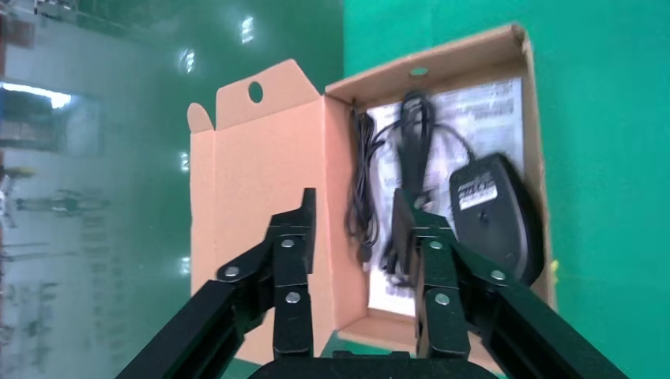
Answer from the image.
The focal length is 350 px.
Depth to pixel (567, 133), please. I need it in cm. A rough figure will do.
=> Estimated at 24 centimeters.
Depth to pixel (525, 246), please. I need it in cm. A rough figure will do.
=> Estimated at 23 centimeters.
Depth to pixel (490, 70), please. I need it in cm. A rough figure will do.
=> Estimated at 27 centimeters.
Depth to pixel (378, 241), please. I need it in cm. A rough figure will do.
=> Estimated at 33 centimeters.
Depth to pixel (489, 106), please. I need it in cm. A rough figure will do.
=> Estimated at 27 centimeters.
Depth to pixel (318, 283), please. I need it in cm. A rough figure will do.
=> Estimated at 33 centimeters.
